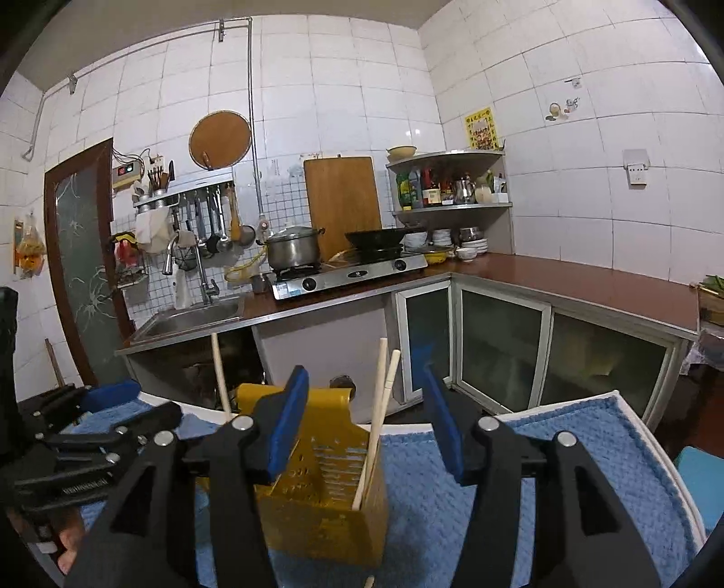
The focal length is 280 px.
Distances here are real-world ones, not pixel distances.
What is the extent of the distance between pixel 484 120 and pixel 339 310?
4.906ft

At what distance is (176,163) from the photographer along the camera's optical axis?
3.844ft

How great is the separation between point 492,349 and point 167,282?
172.7 cm

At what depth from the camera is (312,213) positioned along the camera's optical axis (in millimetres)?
1526

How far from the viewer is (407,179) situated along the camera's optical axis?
1644 millimetres

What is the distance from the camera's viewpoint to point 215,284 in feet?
4.182

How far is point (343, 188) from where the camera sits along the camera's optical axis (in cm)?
156.5

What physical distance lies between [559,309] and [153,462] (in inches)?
39.30

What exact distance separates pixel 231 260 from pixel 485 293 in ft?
4.204

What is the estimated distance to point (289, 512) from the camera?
14.8 centimetres

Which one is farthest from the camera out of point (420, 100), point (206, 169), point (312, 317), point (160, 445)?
point (420, 100)

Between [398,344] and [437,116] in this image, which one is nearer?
[398,344]

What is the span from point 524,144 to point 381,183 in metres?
0.930

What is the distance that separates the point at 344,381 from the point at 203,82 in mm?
1909

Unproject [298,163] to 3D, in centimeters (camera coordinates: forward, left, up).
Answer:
(145.4, 37.3, 77.3)

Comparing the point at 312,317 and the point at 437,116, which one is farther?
the point at 437,116

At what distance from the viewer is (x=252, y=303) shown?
1.191m

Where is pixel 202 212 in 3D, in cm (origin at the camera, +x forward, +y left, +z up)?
(126.4, 85.6, 45.3)

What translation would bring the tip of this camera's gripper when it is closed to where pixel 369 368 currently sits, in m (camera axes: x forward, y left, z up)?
(1.167, -0.032, -0.304)

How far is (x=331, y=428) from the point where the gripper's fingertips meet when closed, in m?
0.112

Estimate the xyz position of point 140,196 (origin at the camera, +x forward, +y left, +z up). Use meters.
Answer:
(1.053, 1.180, 0.530)

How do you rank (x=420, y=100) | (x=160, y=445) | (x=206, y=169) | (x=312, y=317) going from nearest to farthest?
1. (x=160, y=445)
2. (x=312, y=317)
3. (x=206, y=169)
4. (x=420, y=100)

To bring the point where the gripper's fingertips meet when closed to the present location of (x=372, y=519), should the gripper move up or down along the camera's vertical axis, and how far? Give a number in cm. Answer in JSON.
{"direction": "down", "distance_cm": 12.6}

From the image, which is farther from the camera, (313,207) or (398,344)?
(313,207)

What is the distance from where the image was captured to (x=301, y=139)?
1429 millimetres

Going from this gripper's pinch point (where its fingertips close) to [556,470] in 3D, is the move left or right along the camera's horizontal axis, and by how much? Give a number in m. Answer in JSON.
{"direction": "right", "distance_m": 0.053}

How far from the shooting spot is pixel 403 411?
1394 mm
